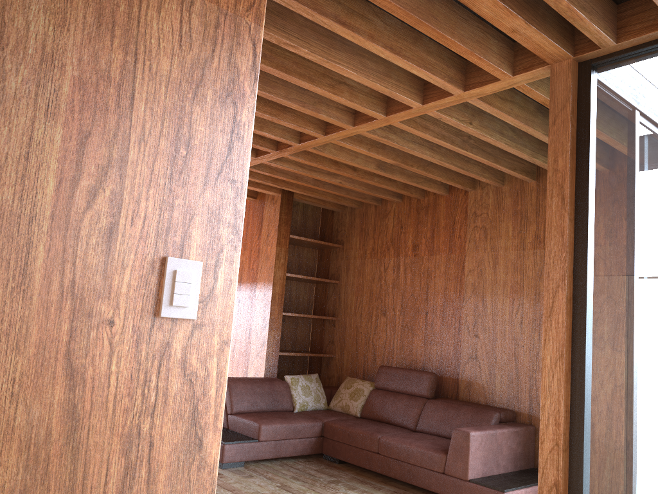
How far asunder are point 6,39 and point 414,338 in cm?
442

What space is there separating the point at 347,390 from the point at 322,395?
9.8 inches

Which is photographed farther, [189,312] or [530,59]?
[530,59]

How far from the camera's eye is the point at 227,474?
12.9 feet

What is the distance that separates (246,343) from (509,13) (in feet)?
13.7

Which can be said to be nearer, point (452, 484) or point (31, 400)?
point (31, 400)

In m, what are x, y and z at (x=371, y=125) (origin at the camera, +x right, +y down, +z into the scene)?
(0.20, -0.76, 3.48)

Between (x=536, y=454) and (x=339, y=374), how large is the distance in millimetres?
2207

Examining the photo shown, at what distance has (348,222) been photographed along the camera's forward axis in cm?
600

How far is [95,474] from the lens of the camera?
108 cm

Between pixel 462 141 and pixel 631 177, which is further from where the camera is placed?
pixel 462 141

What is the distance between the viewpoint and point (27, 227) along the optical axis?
40.2 inches

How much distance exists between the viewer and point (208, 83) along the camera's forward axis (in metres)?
1.28

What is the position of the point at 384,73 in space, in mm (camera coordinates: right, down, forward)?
(238, -910, 2939)

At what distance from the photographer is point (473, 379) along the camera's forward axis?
15.0 feet

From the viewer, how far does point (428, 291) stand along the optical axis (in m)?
5.05

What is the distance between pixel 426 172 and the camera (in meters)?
4.42

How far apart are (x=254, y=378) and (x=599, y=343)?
3.31 meters

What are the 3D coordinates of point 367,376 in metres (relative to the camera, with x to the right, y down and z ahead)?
(0.28, 1.21, 5.45)

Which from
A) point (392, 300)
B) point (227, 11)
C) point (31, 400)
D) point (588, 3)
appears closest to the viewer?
point (31, 400)

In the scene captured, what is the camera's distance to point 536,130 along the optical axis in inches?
132

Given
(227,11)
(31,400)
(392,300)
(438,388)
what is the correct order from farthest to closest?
1. (392,300)
2. (438,388)
3. (227,11)
4. (31,400)

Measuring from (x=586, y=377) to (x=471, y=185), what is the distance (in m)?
2.71
